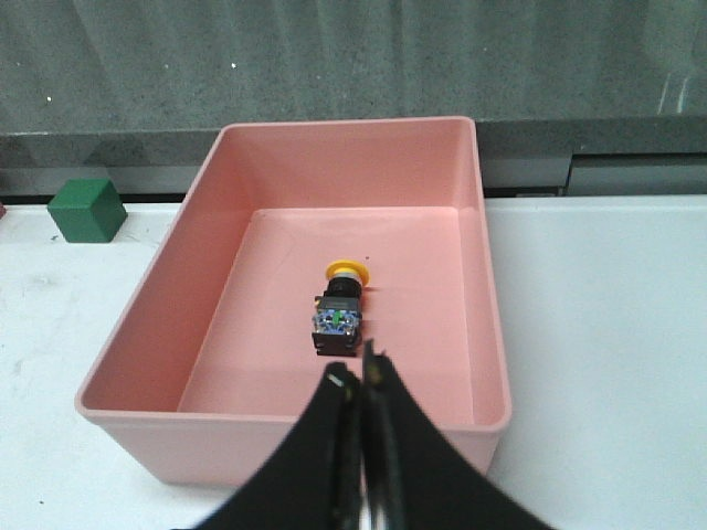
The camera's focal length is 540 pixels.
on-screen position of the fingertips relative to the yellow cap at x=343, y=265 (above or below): Below.
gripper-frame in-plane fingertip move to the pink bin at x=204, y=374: Left by 12.1 centimeters, down by 17.5 centimeters.
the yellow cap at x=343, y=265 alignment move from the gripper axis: Left by 1.1 centimeters, down by 10.4 centimeters.
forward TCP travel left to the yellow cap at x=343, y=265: 33.6 centimeters.
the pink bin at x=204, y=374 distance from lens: 43.8 centimeters.
